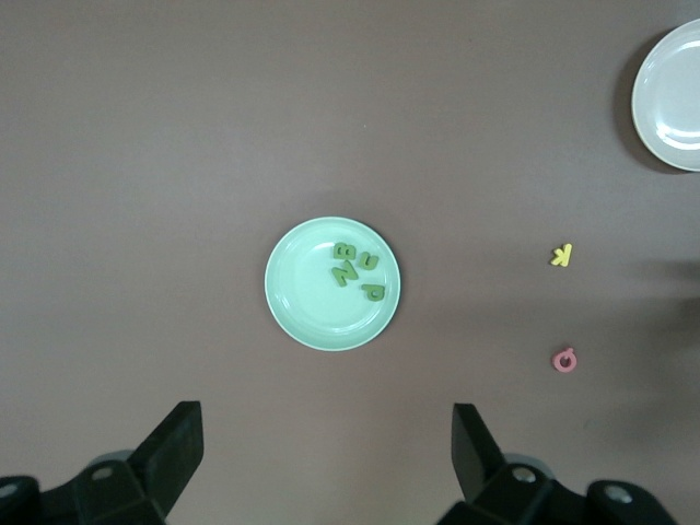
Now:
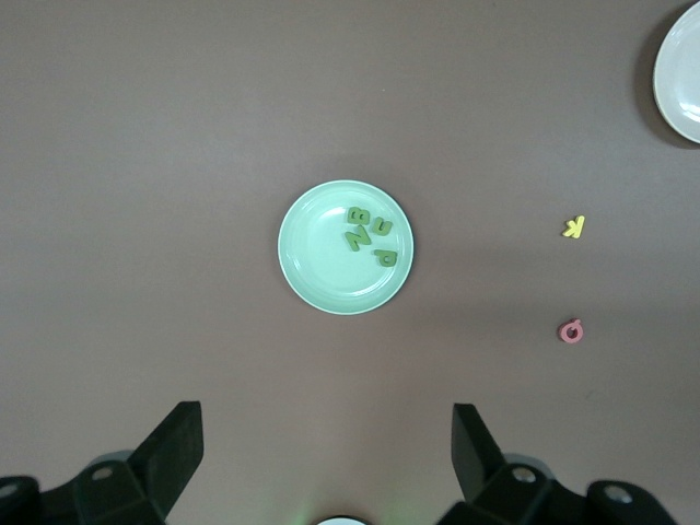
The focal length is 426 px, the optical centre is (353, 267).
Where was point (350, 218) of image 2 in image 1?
[336, 253]
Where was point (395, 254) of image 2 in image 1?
[382, 288]
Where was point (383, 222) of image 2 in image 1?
[369, 257]
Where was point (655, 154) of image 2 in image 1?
[639, 180]
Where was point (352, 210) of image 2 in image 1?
[338, 246]
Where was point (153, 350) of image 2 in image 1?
[143, 392]
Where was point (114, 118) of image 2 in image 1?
[99, 163]
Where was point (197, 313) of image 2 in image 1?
[186, 353]
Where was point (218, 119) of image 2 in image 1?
[201, 161]
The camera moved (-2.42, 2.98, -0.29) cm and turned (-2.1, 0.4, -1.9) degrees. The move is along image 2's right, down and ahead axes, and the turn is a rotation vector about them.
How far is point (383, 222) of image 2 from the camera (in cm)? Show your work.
Same point in image 1: (369, 257)
Lens distortion: small
Corrected for the turn = (369, 257) rotated by (2.1, -0.4, 1.9) degrees = (367, 242)
Disparity in y = 242 − 222 = 20 px
Pixels from centre = 242 − 267 = -25 px
Depth = (focal length × move down − pixels from centre × move ahead) / disparity = (426 × 2.98 − (-25) × (-0.29)) / 20 = (1269.48 − 7.25) / 20 = 1262.23 / 20 = 63.1 cm
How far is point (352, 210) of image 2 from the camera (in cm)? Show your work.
Same point in image 1: (338, 246)
Lens distortion: small
Corrected for the turn = (338, 246) rotated by (2.1, -0.4, 1.9) degrees = (336, 230)
Disparity in y = 230 − 210 = 20 px
Pixels from centre = 230 − 267 = -37 px
Depth = (focal length × move down − pixels from centre × move ahead) / disparity = (426 × 2.98 − (-37) × (-0.29)) / 20 = (1269.48 − 10.73) / 20 = 1258.75 / 20 = 62.9 cm
